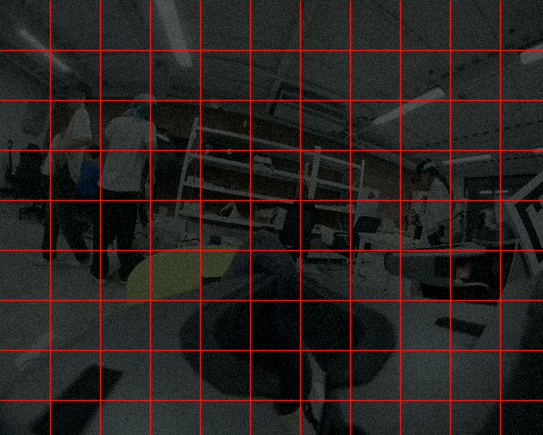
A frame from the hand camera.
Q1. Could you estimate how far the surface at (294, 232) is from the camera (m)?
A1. 2.36

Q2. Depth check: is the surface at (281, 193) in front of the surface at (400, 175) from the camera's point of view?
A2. yep

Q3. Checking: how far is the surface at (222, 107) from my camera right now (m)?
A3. 2.76

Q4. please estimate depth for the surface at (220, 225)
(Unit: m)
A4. 3.09

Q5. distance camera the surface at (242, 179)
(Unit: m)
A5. 3.09

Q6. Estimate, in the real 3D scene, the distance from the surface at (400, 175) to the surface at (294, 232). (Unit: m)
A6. 4.14

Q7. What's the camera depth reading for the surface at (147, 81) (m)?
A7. 2.27

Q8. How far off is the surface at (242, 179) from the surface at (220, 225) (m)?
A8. 1.00

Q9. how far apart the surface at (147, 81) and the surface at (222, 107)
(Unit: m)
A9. 1.83

